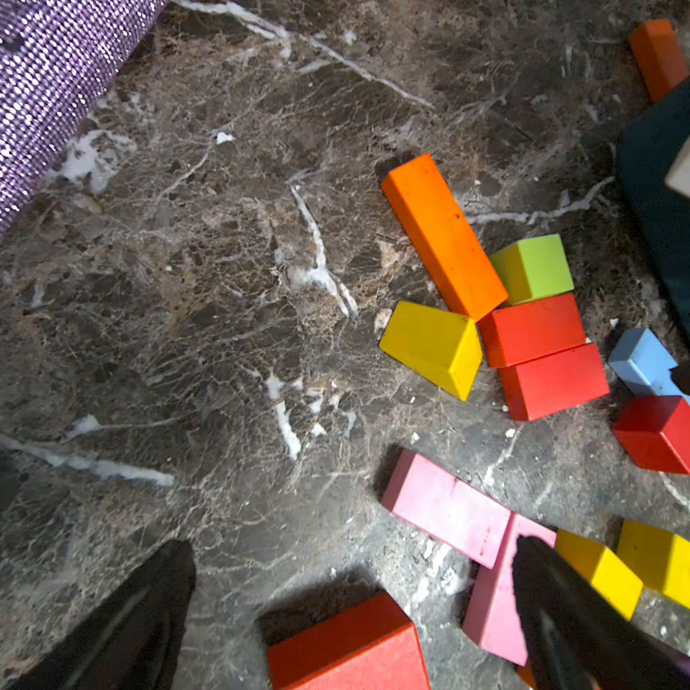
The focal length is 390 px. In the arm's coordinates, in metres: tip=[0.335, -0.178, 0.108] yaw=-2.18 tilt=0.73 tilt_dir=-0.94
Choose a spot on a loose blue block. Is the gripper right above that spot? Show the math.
Loose blue block: pixel (640, 361)
Spot straight below the gripper: (292, 492)
Gap right in the image ≈ 0.206 m
Gap up in the image ≈ 0.063 m
Image right, in the arm's axes = (cos(yaw), sin(yaw)) = (cos(-2.18), sin(-2.18)) = (-0.572, -0.820)
Image up, in the arm's axes = (-sin(yaw), cos(yaw)) = (0.820, -0.572)
Move = gap right · image right + gap up · image up = 0.206 · (-0.572, -0.820) + 0.063 · (0.820, -0.572) = (-0.066, -0.205) m
Goal = tip + move = (0.335, -0.178) + (-0.066, -0.205) = (0.269, -0.383) m
Length of the move = √((-0.066)² + (-0.205)²) = 0.215 m
Lined up (within 0.02 m)? 0.215 ≥ 0.02, so no
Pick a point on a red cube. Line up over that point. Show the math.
Red cube: pixel (661, 432)
Spot straight below the gripper: (292, 492)
Gap right in the image ≈ 0.198 m
Gap up in the image ≈ 0.024 m
Image right, in the arm's axes = (cos(yaw), sin(yaw)) = (cos(-2.18), sin(-2.18)) = (-0.572, -0.820)
Image up, in the arm's axes = (-sin(yaw), cos(yaw)) = (0.820, -0.572)
Move = gap right · image right + gap up · image up = 0.198 · (-0.572, -0.820) + 0.024 · (0.820, -0.572) = (-0.094, -0.176) m
Goal = tip + move = (0.335, -0.178) + (-0.094, -0.176) = (0.241, -0.354) m
Length of the move = √((-0.094)² + (-0.176)²) = 0.200 m
Lined up before the move (within 0.02 m)? 0.200 ≥ 0.02, so no
